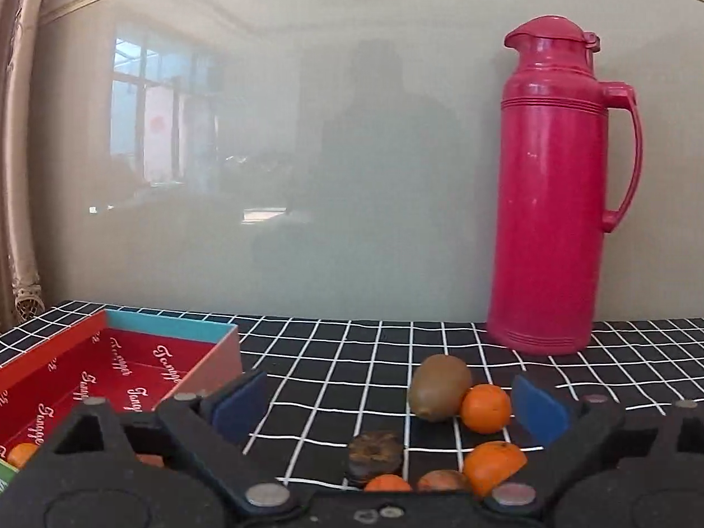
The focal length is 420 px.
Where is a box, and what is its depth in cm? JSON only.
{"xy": [133, 360], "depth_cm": 37.0}
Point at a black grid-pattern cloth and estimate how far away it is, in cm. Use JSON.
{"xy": [341, 377], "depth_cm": 38.8}
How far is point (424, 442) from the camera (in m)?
0.295
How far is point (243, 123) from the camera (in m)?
0.517
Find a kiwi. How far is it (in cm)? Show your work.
Location: (441, 382)
Edges: (413, 375), (462, 399)
Size in the image = √((462 - 413)² + (399 - 375)²) = 55 px
Actual size ≈ 4.3 cm
Distance from the camera = focal length · actual size / size in the image = 420 · 4.3 / 55 = 32.8 cm
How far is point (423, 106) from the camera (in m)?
0.503
